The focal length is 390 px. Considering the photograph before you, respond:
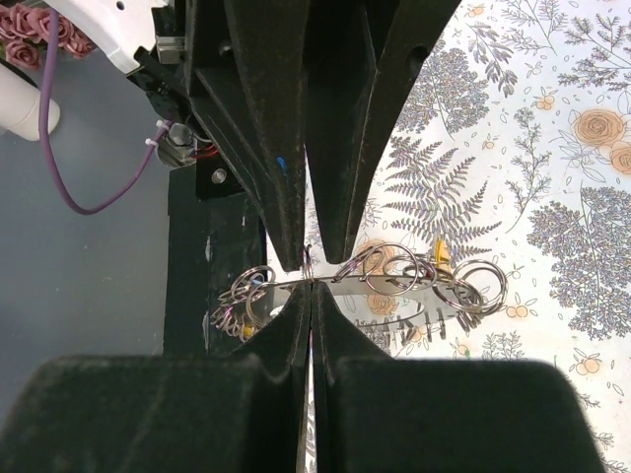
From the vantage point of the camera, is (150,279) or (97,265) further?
(97,265)

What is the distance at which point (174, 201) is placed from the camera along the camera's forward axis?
482 millimetres

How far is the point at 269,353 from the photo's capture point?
8.0 cm

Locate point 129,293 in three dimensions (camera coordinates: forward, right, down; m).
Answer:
(0.459, -0.222, 0.062)

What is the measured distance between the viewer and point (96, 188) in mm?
538

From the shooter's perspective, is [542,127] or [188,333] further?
[188,333]

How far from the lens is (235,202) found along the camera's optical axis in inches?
17.97

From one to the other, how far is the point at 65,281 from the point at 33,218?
0.138m

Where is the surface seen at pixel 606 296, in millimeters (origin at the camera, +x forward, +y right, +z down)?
(307, 234, 44)

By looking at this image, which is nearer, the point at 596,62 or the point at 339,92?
the point at 339,92

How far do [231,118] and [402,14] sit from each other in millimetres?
64

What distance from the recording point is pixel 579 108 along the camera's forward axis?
0.363m

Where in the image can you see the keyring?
(308, 263)

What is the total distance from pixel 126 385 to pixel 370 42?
108 millimetres

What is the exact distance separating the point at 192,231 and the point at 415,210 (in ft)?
0.842

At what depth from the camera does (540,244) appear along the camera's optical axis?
0.335 m

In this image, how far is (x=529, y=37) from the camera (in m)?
0.403

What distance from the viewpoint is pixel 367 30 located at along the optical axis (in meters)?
0.109
